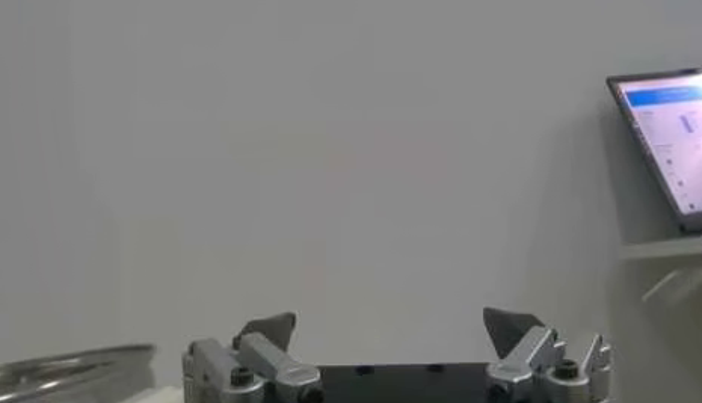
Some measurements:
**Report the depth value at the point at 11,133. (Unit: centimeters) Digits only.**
62.6

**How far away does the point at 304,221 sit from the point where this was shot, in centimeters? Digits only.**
63.8

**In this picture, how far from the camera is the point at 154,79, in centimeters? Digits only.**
63.9

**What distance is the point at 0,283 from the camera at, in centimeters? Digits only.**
60.6

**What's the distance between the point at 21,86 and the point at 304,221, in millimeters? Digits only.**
381

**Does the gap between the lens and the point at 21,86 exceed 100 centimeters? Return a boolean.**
false

